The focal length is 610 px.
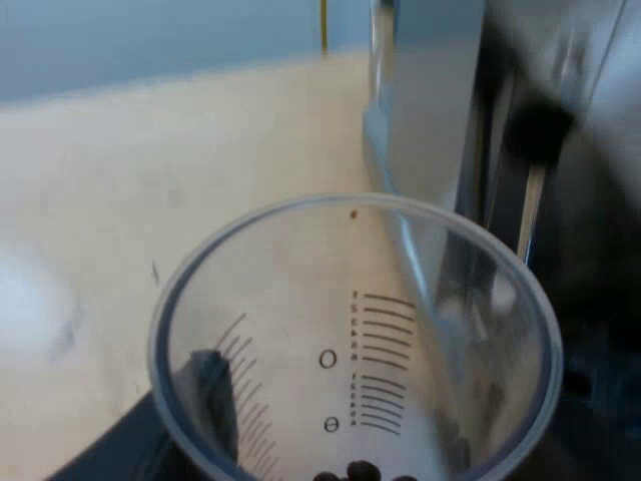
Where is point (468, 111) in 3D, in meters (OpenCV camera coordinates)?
(0.058, -0.059, 0.251)

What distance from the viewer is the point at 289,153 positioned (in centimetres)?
48.7

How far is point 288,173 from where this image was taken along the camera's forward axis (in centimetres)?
47.5

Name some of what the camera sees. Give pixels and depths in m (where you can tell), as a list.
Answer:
- espresso machine [426, 110]: 0.307 m
- counter [150, 170]: 0.482 m
- measuring glass [351, 331]

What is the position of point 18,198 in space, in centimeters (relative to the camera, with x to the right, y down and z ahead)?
(-23.8, -4.4, 47.0)

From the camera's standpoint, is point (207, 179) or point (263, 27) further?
point (263, 27)

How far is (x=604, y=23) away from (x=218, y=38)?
92.9 centimetres

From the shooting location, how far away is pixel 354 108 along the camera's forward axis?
1.692ft

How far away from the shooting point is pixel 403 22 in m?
0.324

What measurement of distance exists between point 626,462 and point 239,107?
48.8cm

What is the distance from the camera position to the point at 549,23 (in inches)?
7.03

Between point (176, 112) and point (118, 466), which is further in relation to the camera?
point (176, 112)

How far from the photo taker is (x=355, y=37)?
3.533 feet

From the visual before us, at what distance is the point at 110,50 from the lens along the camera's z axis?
3.166 ft

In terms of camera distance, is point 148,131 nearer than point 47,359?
No

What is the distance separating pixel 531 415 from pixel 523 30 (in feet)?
0.482

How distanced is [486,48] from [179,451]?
0.196 meters

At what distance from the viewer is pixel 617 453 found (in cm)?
7.5
